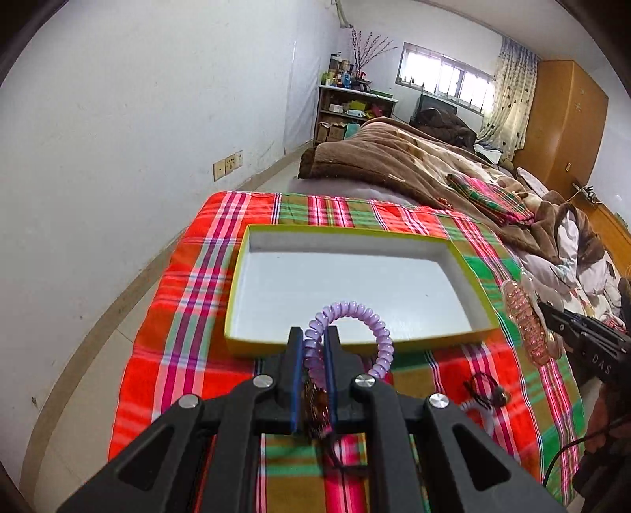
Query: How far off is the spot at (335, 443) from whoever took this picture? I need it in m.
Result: 0.151 m.
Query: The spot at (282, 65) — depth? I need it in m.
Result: 1.127 m.
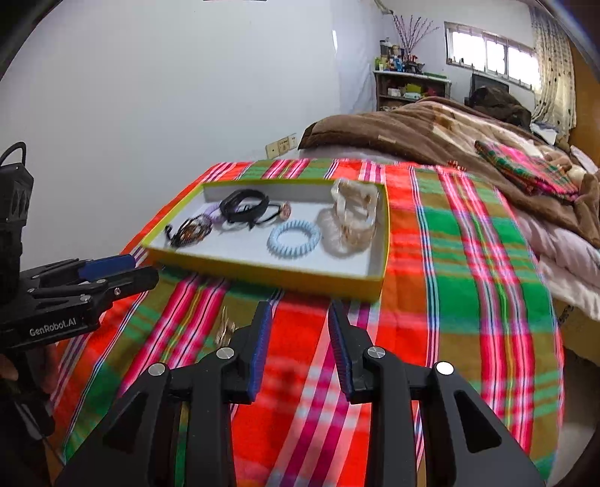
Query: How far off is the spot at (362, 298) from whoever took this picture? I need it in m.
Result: 0.182 m.
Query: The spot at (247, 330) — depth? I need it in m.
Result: 0.094 m.
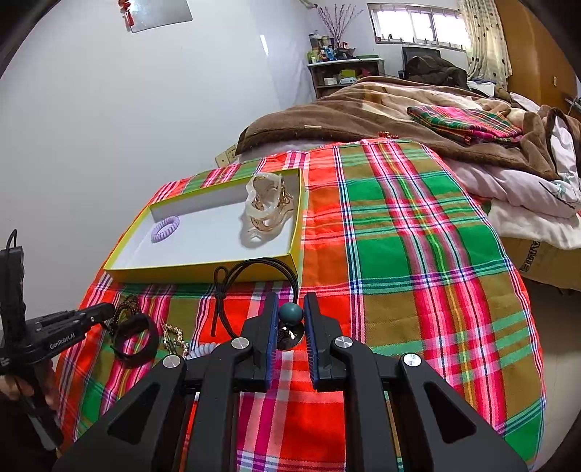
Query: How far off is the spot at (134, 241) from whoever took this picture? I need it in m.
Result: 0.305 m.
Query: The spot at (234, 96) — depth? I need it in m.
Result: 1.140 m.
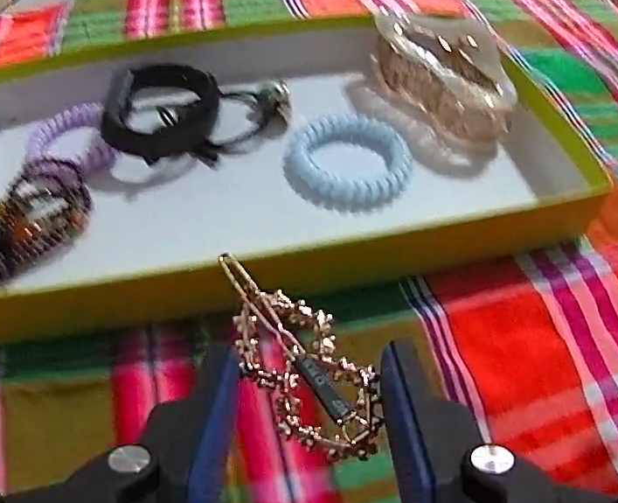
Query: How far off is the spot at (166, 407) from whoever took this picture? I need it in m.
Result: 0.097 m.
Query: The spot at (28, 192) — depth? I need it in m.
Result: 0.209 m.
